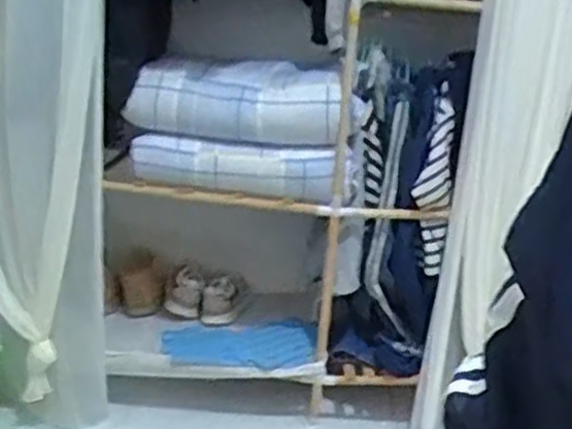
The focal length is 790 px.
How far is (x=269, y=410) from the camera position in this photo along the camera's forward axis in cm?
167.2

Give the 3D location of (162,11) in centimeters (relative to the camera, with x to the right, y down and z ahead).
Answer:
(-24.2, -39.6, 155.5)

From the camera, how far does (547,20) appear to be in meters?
1.341

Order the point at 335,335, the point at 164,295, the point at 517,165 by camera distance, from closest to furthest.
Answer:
the point at 517,165 < the point at 335,335 < the point at 164,295

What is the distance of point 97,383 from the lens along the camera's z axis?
168.5 cm

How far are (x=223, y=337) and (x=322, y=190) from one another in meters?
0.411

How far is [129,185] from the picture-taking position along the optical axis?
1.530m

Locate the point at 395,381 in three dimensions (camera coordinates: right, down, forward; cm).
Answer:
(22.7, 34.7, 164.4)

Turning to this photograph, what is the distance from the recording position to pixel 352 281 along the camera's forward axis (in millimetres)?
1610

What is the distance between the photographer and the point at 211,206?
1641 mm

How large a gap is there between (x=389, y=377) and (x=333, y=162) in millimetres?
468

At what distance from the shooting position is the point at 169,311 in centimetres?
184.6

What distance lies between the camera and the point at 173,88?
1.527m

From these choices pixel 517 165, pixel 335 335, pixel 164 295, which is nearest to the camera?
pixel 517 165

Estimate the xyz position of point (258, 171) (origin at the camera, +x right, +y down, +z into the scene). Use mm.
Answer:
(-54, -83, 1532)

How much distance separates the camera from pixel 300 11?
1925 mm

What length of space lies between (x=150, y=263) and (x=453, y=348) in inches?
26.14

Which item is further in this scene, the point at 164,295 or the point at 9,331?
the point at 164,295

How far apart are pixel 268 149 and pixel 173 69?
239mm

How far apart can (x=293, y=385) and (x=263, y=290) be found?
0.279 meters

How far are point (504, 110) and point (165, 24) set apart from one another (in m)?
0.684

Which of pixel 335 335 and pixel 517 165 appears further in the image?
pixel 335 335

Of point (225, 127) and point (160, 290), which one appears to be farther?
point (160, 290)
